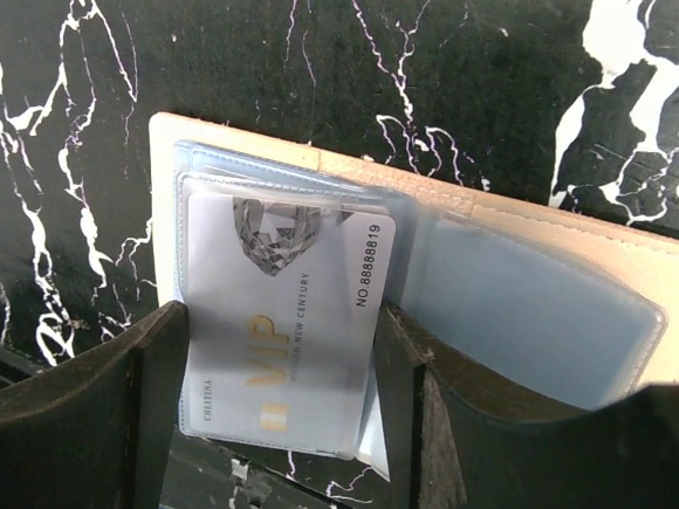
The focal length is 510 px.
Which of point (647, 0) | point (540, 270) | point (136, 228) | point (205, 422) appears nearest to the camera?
point (647, 0)

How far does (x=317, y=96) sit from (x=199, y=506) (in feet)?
0.696

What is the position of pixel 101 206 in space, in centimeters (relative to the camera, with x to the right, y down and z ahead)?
(-9.0, -1.8, 18.6)

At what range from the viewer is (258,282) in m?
0.139

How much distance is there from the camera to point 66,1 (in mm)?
155

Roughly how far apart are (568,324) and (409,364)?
0.182 ft

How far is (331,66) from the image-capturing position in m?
0.131

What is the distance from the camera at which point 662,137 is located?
110 millimetres

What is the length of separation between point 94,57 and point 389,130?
10.2 cm

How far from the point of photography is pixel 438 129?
12.7cm

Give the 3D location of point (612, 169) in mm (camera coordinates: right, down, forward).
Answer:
(60, -19, 116)

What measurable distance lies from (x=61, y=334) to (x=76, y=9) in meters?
0.148

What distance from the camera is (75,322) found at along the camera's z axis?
0.224 metres

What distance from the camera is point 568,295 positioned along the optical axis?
12.9cm

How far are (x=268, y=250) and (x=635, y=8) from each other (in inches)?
3.78

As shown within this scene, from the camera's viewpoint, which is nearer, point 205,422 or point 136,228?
point 205,422

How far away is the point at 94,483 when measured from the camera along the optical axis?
0.249ft

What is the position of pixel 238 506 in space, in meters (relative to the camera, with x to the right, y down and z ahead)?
(-0.048, 0.118, 0.234)

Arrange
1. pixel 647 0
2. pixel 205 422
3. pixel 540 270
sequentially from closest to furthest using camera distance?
pixel 647 0 → pixel 540 270 → pixel 205 422

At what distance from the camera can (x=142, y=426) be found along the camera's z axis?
0.325 ft

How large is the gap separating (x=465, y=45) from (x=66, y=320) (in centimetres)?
20.5

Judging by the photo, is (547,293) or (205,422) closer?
(547,293)

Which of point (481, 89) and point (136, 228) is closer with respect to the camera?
point (481, 89)
